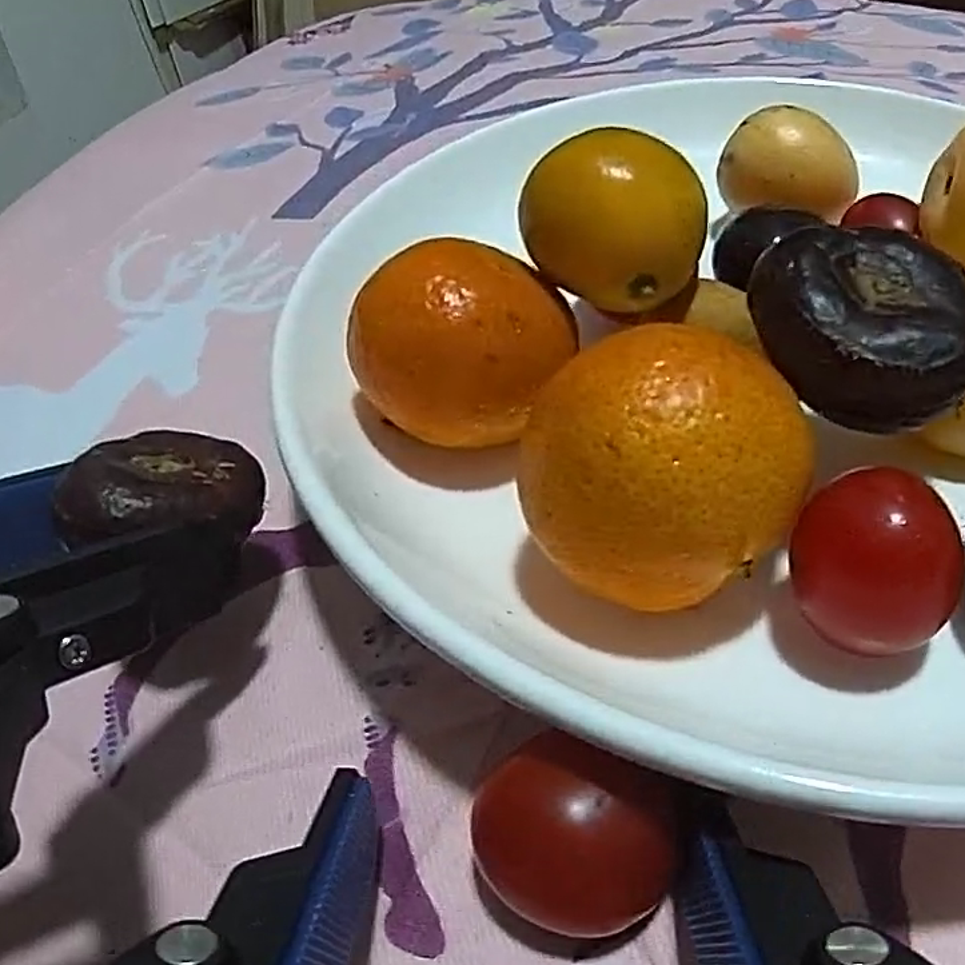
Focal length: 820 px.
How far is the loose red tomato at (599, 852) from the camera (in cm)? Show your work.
True size ≈ 3.0 cm
Endpoints: (474, 797), (671, 884)
Size in pixels = √((671 − 474)² + (884 − 797)²) = 215 px
Depth = focal length × true size ÷ size in pixels = 820 × 3.0 ÷ 215 = 11.4 cm
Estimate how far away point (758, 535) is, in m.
0.12
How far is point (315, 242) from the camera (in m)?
0.27
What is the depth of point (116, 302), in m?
0.27
